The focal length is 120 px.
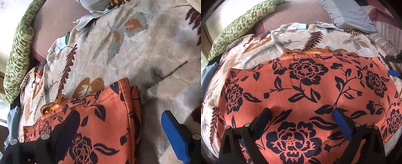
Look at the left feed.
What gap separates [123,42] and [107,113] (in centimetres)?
15.1

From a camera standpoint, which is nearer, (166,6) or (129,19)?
(166,6)

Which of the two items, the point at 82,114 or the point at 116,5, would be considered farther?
the point at 116,5

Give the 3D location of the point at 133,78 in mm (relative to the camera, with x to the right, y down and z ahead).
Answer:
(55, -6, 196)

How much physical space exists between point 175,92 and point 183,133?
7.5 cm

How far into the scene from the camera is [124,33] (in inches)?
10.03

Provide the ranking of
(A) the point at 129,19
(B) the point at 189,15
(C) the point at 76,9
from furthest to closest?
(C) the point at 76,9
(A) the point at 129,19
(B) the point at 189,15

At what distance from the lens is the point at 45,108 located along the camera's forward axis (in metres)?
0.38

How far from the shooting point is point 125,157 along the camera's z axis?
0.12m

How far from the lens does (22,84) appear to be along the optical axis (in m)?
0.74

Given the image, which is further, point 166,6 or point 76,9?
point 76,9

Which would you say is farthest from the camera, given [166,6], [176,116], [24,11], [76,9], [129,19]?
[24,11]

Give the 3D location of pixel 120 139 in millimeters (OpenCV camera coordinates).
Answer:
(23, 73, 142)

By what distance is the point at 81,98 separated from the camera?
25.0 cm

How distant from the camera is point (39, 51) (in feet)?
2.05

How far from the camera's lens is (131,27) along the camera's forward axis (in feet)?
0.78

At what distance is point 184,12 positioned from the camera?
0.16 metres

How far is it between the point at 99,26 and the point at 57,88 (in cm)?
24.1

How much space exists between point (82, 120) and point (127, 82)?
0.11 m

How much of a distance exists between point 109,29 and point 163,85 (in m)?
0.23

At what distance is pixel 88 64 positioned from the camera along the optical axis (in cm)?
31.8

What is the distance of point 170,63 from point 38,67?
67.6 cm

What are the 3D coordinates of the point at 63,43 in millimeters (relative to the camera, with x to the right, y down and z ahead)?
(-158, -158, 481)
